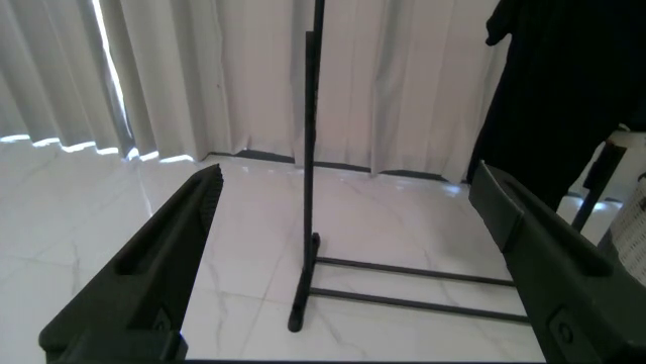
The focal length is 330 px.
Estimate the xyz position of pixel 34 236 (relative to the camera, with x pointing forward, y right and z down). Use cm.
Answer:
(118.1, -105.0, 19.1)

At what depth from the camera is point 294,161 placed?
174.6 centimetres

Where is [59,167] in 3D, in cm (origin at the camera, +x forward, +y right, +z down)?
(159.8, -130.0, -8.2)

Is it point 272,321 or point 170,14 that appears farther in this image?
point 170,14

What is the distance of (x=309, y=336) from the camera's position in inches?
35.42

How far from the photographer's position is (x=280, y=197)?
1486mm

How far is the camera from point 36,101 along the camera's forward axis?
1.693 metres

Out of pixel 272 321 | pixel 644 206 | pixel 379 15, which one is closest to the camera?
pixel 644 206

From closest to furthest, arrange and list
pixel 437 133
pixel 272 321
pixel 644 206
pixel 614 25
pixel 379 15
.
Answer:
pixel 614 25
pixel 644 206
pixel 272 321
pixel 379 15
pixel 437 133

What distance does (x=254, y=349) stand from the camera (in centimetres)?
85.8

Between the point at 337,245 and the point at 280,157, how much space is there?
0.709 metres

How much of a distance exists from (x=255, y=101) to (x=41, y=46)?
1027 mm

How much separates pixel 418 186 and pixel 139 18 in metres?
1.481

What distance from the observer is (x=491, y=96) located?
4.696ft

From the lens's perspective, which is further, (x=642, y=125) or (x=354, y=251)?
(x=354, y=251)

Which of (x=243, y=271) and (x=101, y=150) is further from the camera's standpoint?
(x=101, y=150)

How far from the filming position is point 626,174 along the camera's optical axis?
4.921ft

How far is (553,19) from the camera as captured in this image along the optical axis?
2.200 ft

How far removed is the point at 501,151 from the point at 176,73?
1.393 meters

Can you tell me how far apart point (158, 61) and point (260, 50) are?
0.479 m

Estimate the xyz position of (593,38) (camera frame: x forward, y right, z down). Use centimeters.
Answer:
(62.5, 52.3, -28.0)

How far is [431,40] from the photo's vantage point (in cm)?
138.8

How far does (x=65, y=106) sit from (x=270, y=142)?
108.1 centimetres
